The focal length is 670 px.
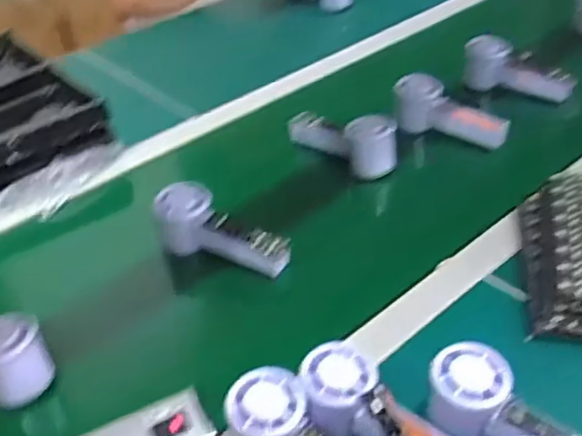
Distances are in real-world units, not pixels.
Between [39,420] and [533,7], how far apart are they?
4.951ft

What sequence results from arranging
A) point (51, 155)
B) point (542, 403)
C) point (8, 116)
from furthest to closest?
point (8, 116)
point (51, 155)
point (542, 403)

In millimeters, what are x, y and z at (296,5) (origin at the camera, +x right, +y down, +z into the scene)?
(10, -430, 1363)

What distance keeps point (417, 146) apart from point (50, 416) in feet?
1.851

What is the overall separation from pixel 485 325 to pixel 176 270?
352mm

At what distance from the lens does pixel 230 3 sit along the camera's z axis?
1.417 meters

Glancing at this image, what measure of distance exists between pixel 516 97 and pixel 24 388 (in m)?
0.783

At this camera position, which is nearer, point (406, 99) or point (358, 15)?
point (406, 99)

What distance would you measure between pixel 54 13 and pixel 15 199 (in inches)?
75.33

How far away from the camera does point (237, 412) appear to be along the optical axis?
1.617ft

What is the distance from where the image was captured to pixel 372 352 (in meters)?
0.728

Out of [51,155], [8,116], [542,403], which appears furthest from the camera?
[8,116]

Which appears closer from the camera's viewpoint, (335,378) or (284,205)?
(335,378)

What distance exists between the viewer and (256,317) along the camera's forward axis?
860 millimetres

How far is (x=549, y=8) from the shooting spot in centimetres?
164.1

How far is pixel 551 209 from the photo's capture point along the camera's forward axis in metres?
0.689

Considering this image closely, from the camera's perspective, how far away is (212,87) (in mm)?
1488

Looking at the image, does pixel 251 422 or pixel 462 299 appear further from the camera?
pixel 462 299

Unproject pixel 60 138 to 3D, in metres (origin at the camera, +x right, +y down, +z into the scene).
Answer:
(-0.288, -0.099, 0.847)

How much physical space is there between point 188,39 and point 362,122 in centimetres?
75.4

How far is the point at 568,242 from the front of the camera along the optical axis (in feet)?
2.077

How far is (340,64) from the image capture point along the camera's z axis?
3.488 ft

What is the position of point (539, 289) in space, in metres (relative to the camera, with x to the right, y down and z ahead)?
(0.231, 0.067, 0.622)
